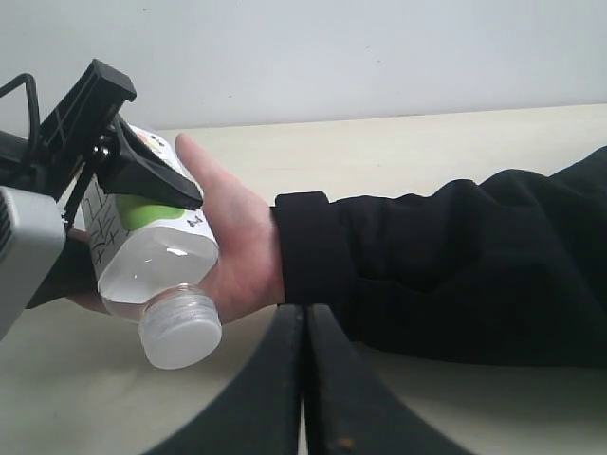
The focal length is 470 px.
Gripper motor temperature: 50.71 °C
What's the depth of the surface at (250, 122) in this frame in inches? -> 27.0
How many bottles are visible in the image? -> There is one bottle visible.
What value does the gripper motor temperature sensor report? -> 50.71 °C
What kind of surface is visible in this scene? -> A plain, light-coloured flat surface
What's the z-distance of the white-capped bottle at (156, 260) from the camera in inches? -> 9.3
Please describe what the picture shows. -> A person's hand, extending from a black sleeve, holds a bottle with a white cap next to the dark fingers of a gripper, above a light-coloured surface.
